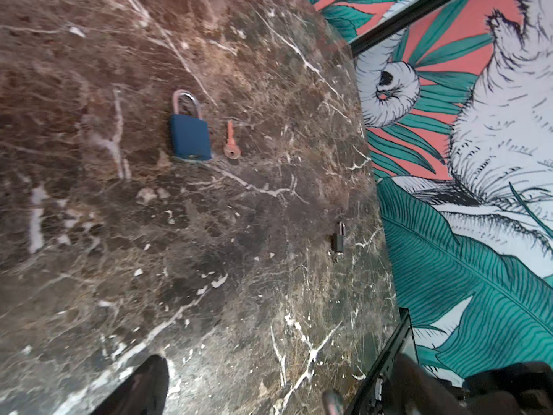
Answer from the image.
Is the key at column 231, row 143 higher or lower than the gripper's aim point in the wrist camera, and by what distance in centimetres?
Up by 2.9 cm
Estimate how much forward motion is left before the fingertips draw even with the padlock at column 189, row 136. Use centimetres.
Approx. 19.0 cm
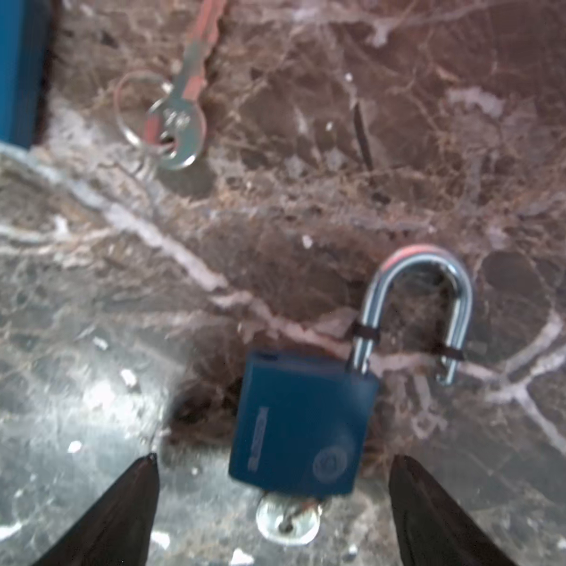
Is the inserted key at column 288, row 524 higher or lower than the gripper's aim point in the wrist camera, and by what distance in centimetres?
Down by 2.6 cm
